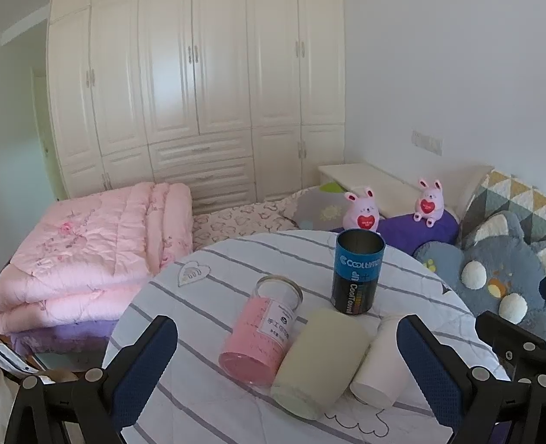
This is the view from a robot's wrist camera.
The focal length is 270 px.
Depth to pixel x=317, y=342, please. 24.3 cm
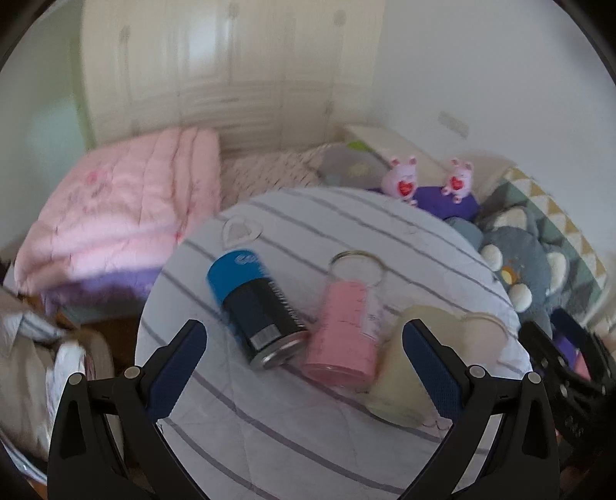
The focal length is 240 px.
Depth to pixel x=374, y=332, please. 19.1 cm
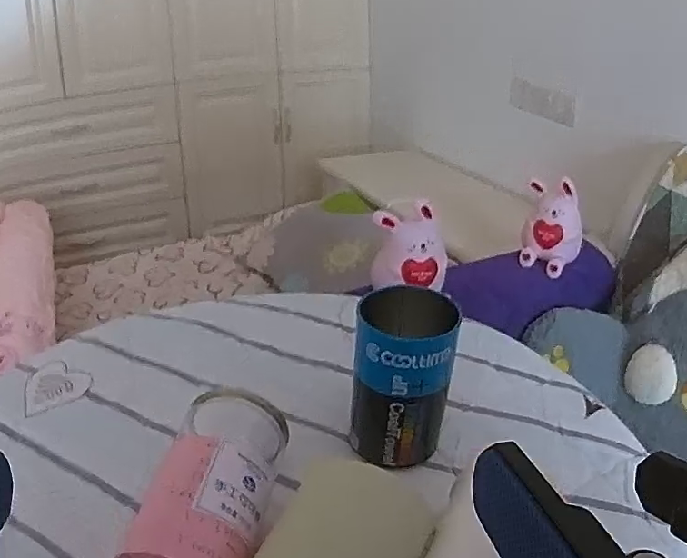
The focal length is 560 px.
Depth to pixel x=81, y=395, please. 40.4 cm
